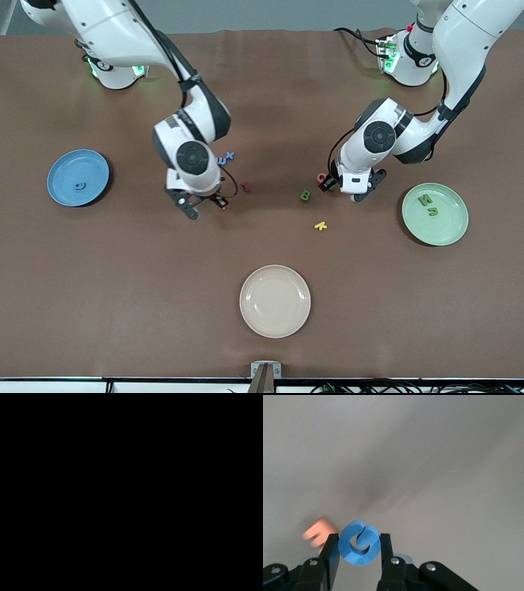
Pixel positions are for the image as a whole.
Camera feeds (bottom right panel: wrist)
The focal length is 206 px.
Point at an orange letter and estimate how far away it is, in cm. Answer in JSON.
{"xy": [319, 532], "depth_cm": 19.6}
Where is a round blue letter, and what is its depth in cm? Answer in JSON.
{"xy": [358, 543], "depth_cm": 14.4}
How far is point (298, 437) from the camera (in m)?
0.185
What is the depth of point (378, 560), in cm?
21.8
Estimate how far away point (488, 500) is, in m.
0.224
